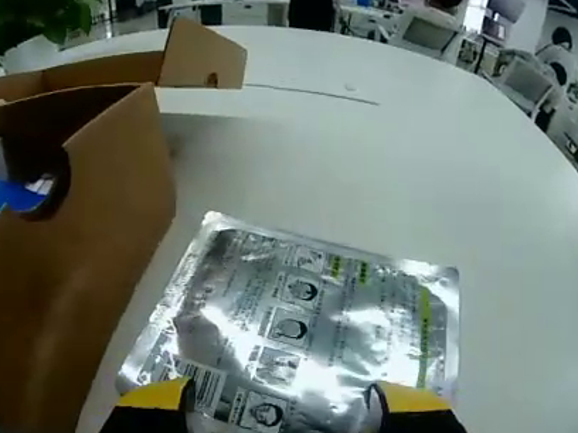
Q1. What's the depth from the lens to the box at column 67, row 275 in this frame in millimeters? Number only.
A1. 89

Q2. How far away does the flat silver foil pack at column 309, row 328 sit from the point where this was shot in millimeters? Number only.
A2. 129

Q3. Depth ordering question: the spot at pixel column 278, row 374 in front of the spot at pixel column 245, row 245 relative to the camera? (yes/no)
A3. Yes

